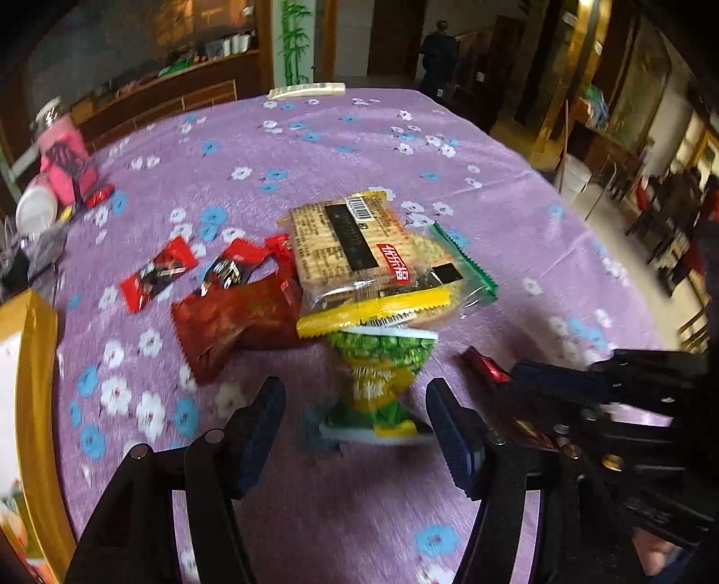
Q: What's the depth of the spot at (561, 351) in this frame in millimeters?
A: 160
Q: The spot at (205, 262) to the spot at (507, 217), how far in millimeters?
A: 278
Q: Does the gap between the lens and the spot at (259, 378) exceed 300 millimetres?
A: No
Q: how far between the spot at (561, 351) and the spot at (134, 440)
Use millimeters.
A: 288
Q: How far away from the viewer does the spot at (507, 217) sit in millimeters?
A: 238
Q: Estimate the depth separation of the spot at (205, 262) relative to the spot at (134, 440). Use millimeters.
A: 72
